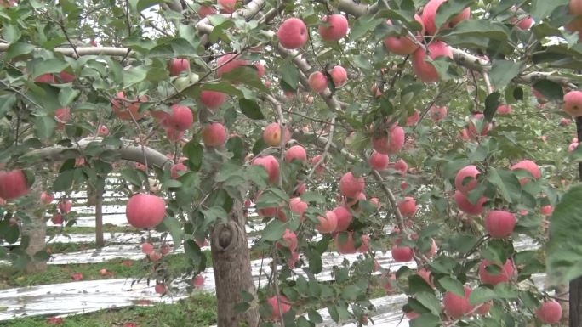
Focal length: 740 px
Measured from the camera, the red apple located at x=145, y=211 is 5.2 feet away.
Of the two, the spot at x=579, y=236 and the ripe red apple located at x=427, y=66, the one nearest the camera is the spot at x=579, y=236.
In camera coordinates, the spot at x=11, y=254 has a depth of 6.5 feet.
The spot at x=232, y=2 appears at a camera distance of 5.6 feet.
The distance from the camera to the spot at x=567, y=204 is 2.4 feet.
The spot at x=232, y=2 lies at a distance from the ripe red apple located at x=427, y=66 of about 1.7 feet.
The distance of the spot at x=579, y=236 from the red apple located at x=145, y=211 is about 3.4 feet.
